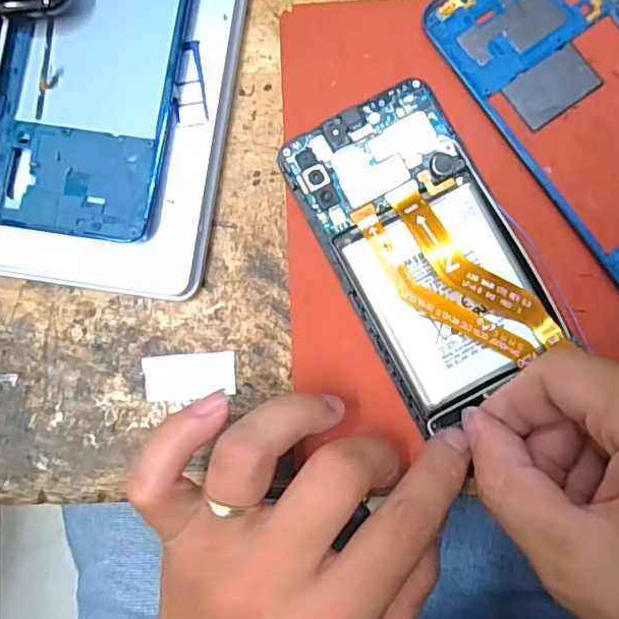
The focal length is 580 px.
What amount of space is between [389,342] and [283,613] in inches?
4.10

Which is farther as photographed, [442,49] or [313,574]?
[442,49]

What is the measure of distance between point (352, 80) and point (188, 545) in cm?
19.4

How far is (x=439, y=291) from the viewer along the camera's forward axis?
0.233 m

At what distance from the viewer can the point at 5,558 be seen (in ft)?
3.064

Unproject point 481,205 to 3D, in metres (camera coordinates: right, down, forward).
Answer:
(0.070, -0.043, 0.236)

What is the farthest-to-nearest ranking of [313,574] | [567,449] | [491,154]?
1. [491,154]
2. [567,449]
3. [313,574]

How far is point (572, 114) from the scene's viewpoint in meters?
0.242

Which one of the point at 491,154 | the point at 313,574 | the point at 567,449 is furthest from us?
the point at 491,154

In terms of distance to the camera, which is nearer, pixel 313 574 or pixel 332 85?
pixel 313 574

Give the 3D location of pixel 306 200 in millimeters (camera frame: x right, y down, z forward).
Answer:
(-1, -46, 241)

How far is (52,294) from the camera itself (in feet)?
0.837

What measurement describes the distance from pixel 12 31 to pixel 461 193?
0.204 metres

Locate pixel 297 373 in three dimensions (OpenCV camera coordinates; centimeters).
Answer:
(-0.5, 2.6, 24.5)

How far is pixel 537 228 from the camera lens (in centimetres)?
23.9

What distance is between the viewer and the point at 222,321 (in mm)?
251

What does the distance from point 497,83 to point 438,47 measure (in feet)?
0.097

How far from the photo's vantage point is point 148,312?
25.3cm

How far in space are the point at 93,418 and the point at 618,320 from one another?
0.223 m

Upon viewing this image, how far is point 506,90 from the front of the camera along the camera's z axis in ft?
0.798

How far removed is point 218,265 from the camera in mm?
252

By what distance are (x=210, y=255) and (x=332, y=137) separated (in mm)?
72

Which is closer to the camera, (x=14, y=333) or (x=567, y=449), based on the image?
(x=567, y=449)
